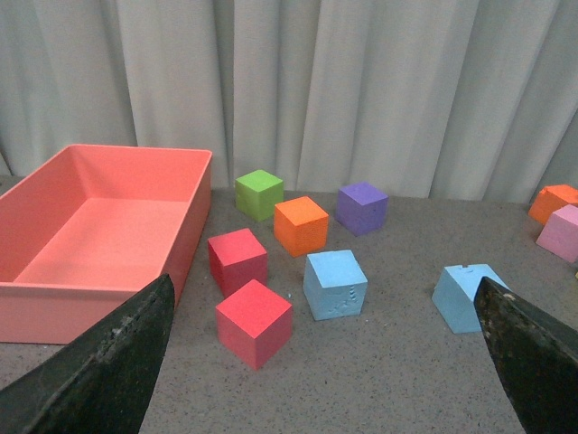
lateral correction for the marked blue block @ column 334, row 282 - Right.
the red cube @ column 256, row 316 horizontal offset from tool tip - 44 millimetres left.
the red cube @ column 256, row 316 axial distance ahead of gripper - 197 millimetres.
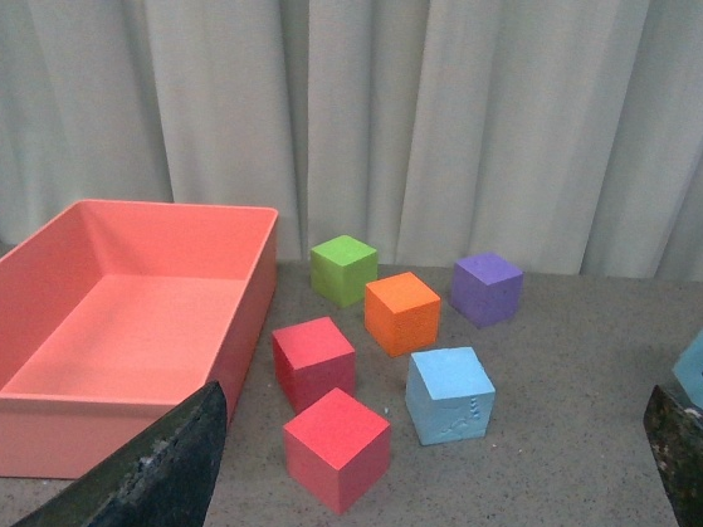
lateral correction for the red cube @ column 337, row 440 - Left.
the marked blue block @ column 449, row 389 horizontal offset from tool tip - 45 millimetres right.
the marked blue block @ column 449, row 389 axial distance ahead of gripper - 257 millimetres.
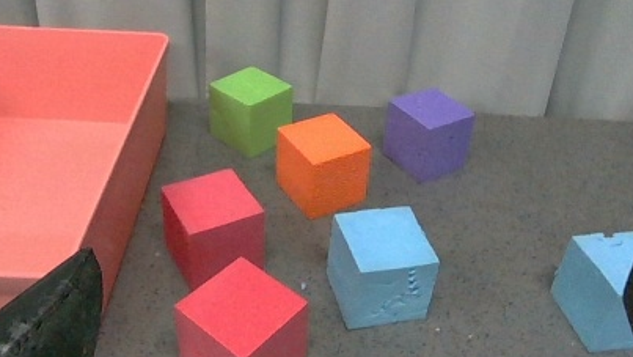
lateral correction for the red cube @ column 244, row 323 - Left.
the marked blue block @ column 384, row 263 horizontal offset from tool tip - 47 millimetres right.
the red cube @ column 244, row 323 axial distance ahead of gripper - 198 millimetres.
